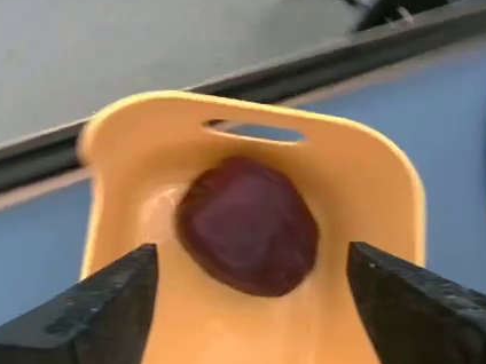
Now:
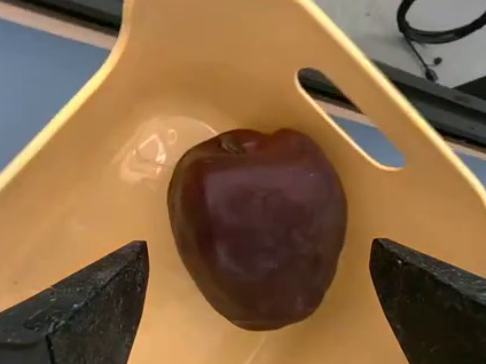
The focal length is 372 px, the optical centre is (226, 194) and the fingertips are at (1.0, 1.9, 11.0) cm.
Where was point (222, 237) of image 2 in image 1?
[222, 251]
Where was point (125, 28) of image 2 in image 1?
[96, 162]
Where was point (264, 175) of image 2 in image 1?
[223, 199]
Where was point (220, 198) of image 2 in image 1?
[206, 228]
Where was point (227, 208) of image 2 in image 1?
[213, 232]
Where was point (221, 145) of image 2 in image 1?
[193, 193]
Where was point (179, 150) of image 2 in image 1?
[173, 208]
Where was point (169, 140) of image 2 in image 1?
[163, 206]
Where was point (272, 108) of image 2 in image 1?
[206, 149]
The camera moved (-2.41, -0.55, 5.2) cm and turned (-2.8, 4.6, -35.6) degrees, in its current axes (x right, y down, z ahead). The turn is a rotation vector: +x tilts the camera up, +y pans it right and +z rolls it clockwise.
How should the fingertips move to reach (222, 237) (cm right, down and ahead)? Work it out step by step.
In image 1: (222, 251)
Lens distortion: small
Corrected for the turn = (222, 251) rotated by (2.8, -4.6, 35.6) degrees = (167, 212)
Shift in x = 167 - 222 = -55 px
Pixels from centre = 167 - 226 = -59 px
Depth = (focal length · move right - pixels from centre · move ahead) / shift = (372 · (-2.41) - (-59) · 5.2) / (-55) = (-896.52 - (-306.8)) / (-55) = -589.72 / (-55) = 10.7 cm
Right of the camera = (x - centre x) · depth / focal length = (222 - 226) · 10.7 / 372 = -0.1 cm
Down from the camera = (y - centre y) · depth / focal length = (237 - 194) · 10.7 / 372 = 1.2 cm
From the fingertips = (right, down, depth) - fingertips = (-0.1, 1.2, 10.7) - (1.0, 1.9, 11.0) = (-1.1, -0.7, -0.3) cm
Between the fingers? yes
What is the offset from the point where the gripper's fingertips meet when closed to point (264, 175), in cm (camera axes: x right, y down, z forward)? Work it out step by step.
In image 1: (223, 199)
Lens distortion: small
Corrected for the turn = (223, 199) rotated by (2.8, -4.6, 35.6) degrees = (198, 170)
Shift in x = 198 - 264 = -66 px
Pixels from centre = 198 - 226 = -28 px
Depth = (focal length · move right - pixels from centre · move ahead) / shift = (372 · (-2.41) - (-28) · 5.2) / (-66) = (-896.52 - (-145.6)) / (-66) = -750.92 / (-66) = 11.4 cm
Right of the camera = (x - centre x) · depth / focal length = (264 - 226) · 11.4 / 372 = 1.2 cm
Down from the camera = (y - centre y) · depth / focal length = (175 - 194) · 11.4 / 372 = -0.6 cm
From the fingertips = (right, down, depth) - fingertips = (1.2, -0.6, 11.4) - (1.0, 1.9, 11.0) = (0.2, -2.5, 0.4) cm
Between the fingers? no
